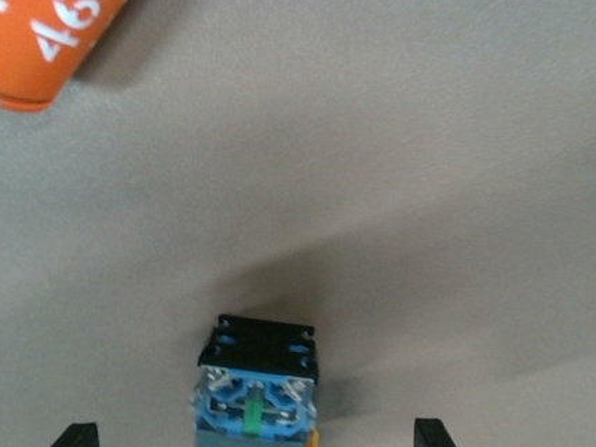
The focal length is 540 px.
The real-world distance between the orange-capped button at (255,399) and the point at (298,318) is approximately 3.1 centimeters.
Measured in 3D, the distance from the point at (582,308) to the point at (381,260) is 6.6 centimeters.
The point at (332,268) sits 16.7 centimeters from the camera.
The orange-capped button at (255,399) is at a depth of 15.4 centimeters.
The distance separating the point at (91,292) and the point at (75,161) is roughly 4.3 centimeters.
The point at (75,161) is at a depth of 15.6 centimeters.
